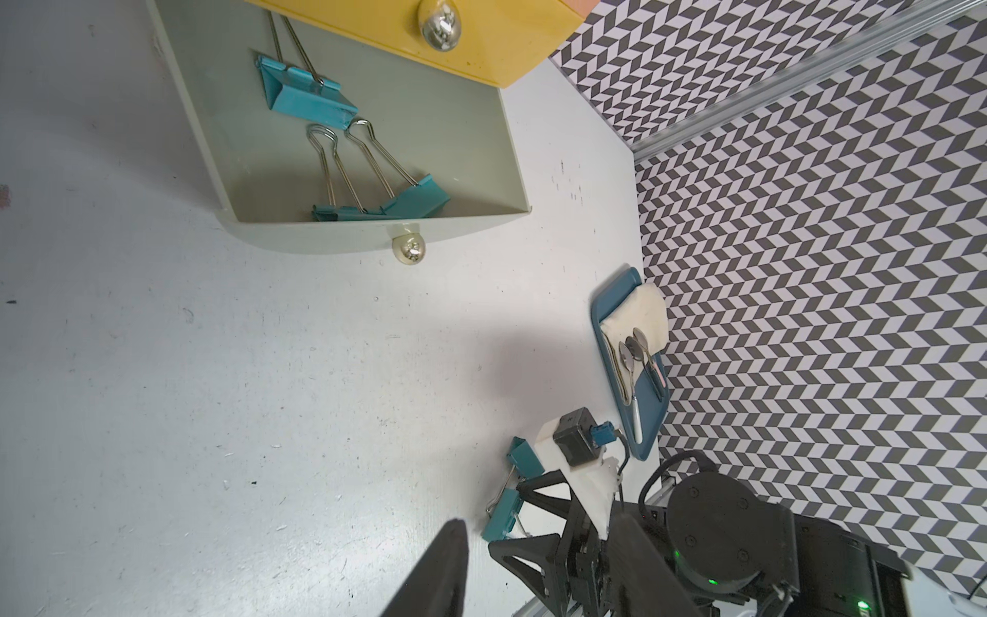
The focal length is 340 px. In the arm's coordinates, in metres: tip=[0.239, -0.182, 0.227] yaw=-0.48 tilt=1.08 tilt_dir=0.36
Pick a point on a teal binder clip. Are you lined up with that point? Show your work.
Teal binder clip: at (303, 95)
Where the gripper would land if lowered straight down: (267, 469)
Offset right in the image ≈ -0.026 m, ignoring height (the point only appears right of the landing spot because of the viewpoint)
Offset up in the image ≈ 0.227 m
Image right, in the arm's axes = (cos(yaw), sin(yaw)) = (cos(-0.48), sin(-0.48)) = (0.887, -0.462)
Image up, in the arm's axes = (-sin(yaw), cos(yaw)) = (0.462, 0.887)
Move = offset right × image right + offset up × image up = -0.026 × (0.887, -0.462) + 0.227 × (0.462, 0.887) = (0.082, 0.213) m
Target = tip + move = (0.239, -0.182) + (0.082, 0.213) = (0.321, 0.031) m
Distance to move = √(0.082² + 0.213²) = 0.228 m
Lined up (within 0.02 m)? 0.228 ≥ 0.02, so no
